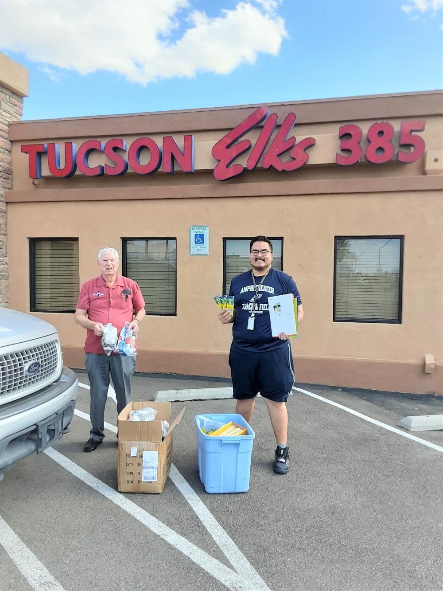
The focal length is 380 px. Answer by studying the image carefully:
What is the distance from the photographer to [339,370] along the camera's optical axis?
6.25 metres

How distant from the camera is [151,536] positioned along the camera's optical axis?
259 cm

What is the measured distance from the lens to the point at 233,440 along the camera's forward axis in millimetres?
3012

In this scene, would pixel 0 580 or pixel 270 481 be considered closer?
pixel 0 580

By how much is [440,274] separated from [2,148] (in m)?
8.11

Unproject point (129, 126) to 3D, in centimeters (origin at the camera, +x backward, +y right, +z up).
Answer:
(-689, -166, 306)

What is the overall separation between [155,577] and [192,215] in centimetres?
539

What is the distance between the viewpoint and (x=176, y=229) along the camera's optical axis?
6762mm

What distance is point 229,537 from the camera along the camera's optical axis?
260cm

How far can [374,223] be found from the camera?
6160mm

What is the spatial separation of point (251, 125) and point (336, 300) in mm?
3277

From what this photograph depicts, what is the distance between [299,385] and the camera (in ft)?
20.7

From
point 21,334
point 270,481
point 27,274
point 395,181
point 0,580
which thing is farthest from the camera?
point 27,274

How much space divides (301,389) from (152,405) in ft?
10.6

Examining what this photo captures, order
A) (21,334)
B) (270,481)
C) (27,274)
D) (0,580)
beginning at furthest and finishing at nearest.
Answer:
(27,274)
(270,481)
(21,334)
(0,580)

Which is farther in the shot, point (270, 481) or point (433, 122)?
point (433, 122)

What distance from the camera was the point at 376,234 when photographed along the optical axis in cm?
618

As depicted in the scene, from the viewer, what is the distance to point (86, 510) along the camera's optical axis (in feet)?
9.41

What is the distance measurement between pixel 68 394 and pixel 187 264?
3964 millimetres

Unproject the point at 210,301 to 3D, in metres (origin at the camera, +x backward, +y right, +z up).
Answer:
(-6.67, -0.20, -0.10)

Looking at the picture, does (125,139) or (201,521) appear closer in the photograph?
(201,521)

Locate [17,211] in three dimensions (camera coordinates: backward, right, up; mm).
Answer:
(-7328, -3934, 1611)

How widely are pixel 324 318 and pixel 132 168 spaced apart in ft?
13.9
